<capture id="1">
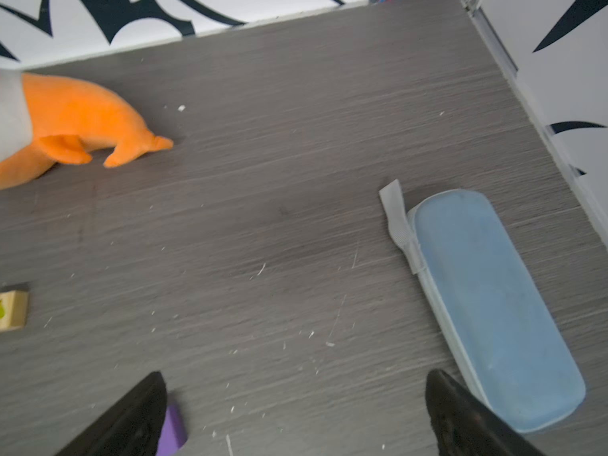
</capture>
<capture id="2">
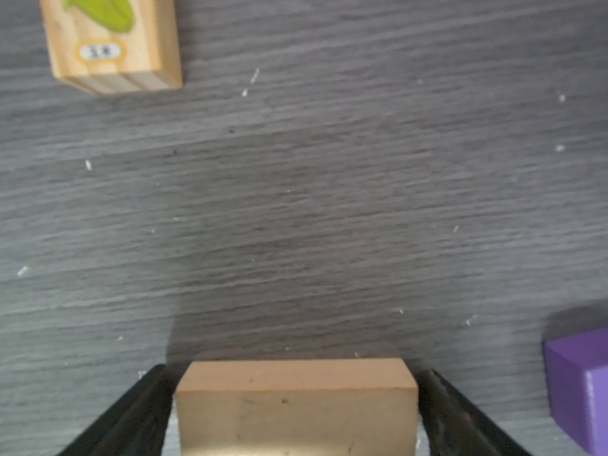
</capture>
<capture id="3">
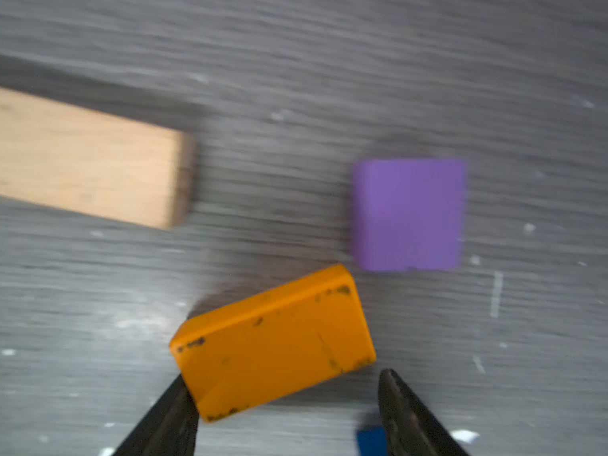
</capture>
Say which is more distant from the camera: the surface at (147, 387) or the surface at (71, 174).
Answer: The surface at (147, 387)
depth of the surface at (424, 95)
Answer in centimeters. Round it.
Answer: 9 centimetres
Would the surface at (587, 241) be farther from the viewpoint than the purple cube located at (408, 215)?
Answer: Yes
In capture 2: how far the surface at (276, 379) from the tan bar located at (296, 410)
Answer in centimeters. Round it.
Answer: 1 centimetre
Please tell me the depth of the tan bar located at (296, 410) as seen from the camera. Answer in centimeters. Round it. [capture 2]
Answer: 8 centimetres
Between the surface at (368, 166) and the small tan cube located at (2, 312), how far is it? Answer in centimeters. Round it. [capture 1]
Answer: 38 centimetres
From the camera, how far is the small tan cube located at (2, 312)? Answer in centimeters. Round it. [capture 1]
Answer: 23 centimetres
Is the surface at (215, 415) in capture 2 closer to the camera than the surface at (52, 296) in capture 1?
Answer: Yes
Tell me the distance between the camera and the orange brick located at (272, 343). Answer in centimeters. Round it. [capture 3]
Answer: 8 centimetres
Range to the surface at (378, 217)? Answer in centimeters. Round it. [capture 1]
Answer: 28 centimetres
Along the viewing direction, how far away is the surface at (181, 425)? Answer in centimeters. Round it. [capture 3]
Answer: 7 centimetres
